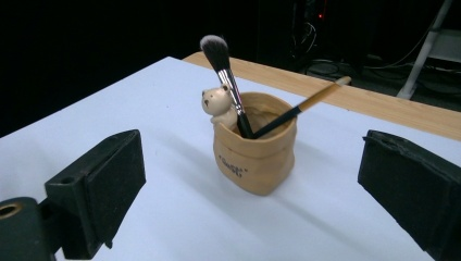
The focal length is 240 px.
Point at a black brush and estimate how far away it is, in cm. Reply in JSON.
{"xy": [213, 45], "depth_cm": 22.2}
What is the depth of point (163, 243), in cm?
21.0
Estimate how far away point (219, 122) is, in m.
0.208
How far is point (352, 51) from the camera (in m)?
1.483
